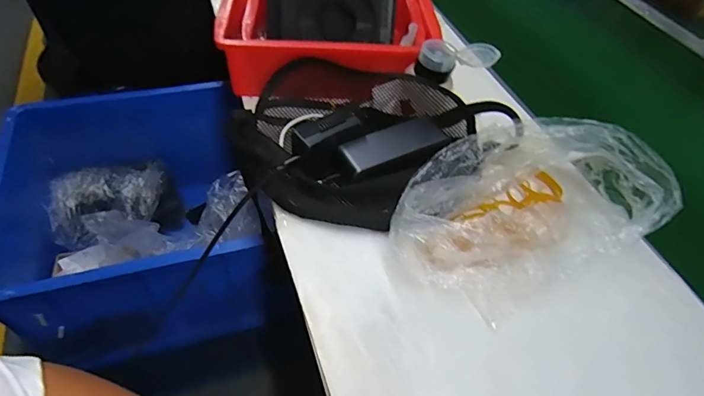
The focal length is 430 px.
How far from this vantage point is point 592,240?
15.42 inches

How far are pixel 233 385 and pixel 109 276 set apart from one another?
558mm

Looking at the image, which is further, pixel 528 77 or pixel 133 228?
pixel 528 77

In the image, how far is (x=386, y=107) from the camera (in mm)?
565

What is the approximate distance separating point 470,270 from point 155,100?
0.684 meters

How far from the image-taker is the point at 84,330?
662 millimetres

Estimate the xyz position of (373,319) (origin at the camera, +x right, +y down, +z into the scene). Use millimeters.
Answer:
(20, 113, 394)

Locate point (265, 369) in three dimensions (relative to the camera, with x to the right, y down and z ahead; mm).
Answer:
(-211, 417, 1033)

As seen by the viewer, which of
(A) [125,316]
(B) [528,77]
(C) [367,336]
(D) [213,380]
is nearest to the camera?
(C) [367,336]

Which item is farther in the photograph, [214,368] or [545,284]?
[214,368]

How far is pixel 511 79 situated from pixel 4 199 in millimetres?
2171

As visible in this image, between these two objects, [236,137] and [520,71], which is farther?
[520,71]

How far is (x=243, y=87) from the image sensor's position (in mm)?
567

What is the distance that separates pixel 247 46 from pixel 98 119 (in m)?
0.452

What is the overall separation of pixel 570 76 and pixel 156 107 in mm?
1860

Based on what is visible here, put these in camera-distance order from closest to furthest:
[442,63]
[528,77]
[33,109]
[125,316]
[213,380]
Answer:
[442,63], [125,316], [33,109], [213,380], [528,77]

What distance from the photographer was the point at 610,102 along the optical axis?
181.1 centimetres

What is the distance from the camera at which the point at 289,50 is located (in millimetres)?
512

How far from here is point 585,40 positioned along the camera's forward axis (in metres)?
1.853

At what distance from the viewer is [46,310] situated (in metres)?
0.603

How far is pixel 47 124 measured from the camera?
2.541ft

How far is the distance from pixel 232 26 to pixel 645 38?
1.762 m

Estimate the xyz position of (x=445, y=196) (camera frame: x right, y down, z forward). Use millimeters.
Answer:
(97, -2, 439)
